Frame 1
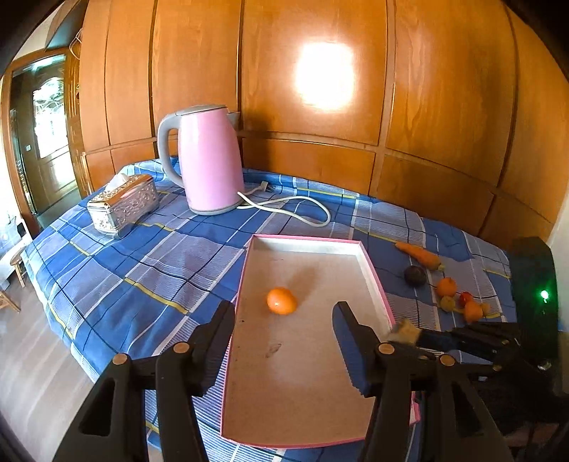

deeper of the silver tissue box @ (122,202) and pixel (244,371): silver tissue box @ (122,202)
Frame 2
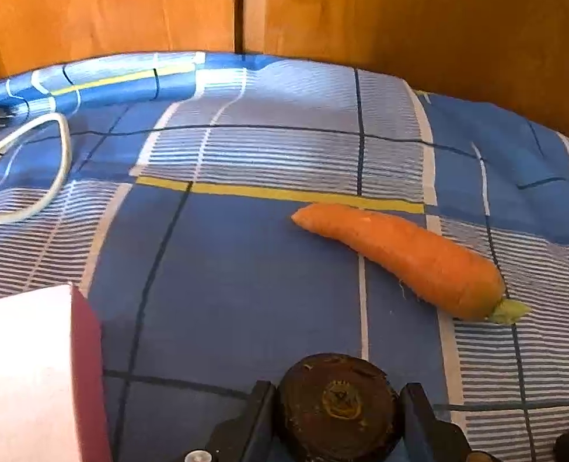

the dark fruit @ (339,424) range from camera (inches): 3.6
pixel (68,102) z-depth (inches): 11.5
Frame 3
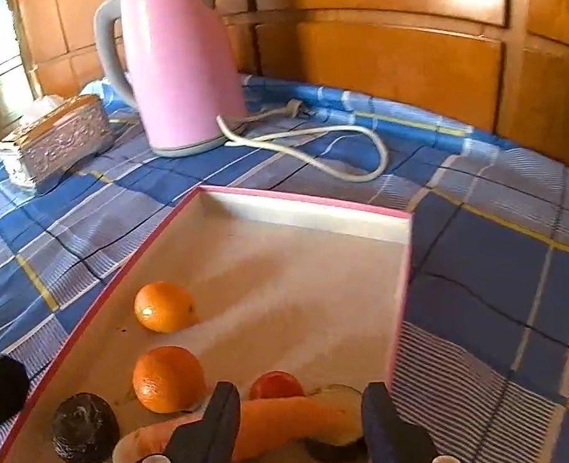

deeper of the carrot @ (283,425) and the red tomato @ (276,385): red tomato
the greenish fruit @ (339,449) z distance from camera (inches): 5.9
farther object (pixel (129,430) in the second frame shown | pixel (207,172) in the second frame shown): pixel (207,172) in the second frame shown
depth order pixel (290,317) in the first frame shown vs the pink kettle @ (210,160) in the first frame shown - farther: pink kettle @ (210,160) in the first frame shown
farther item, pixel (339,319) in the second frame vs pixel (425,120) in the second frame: pixel (425,120) in the second frame
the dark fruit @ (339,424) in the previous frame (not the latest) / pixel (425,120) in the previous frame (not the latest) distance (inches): 7.8
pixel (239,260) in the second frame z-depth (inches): 6.4
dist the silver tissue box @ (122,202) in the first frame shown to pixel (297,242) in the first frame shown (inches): 15.5
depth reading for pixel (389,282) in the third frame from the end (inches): 12.8
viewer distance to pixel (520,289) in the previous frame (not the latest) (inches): 6.2
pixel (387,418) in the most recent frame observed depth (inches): 3.6
